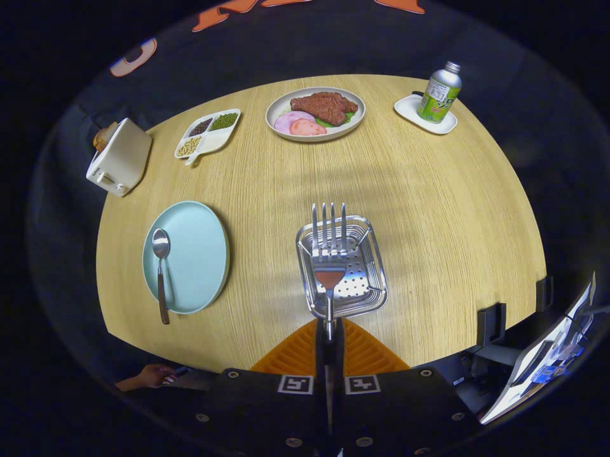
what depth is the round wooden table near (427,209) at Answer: 28.3 centimetres
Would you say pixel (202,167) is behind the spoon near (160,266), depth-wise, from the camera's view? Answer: yes
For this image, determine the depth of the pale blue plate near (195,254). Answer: 32.2 centimetres
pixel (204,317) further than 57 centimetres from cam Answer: no
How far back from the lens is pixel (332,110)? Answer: 34.6 centimetres
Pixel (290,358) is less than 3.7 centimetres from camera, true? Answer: no
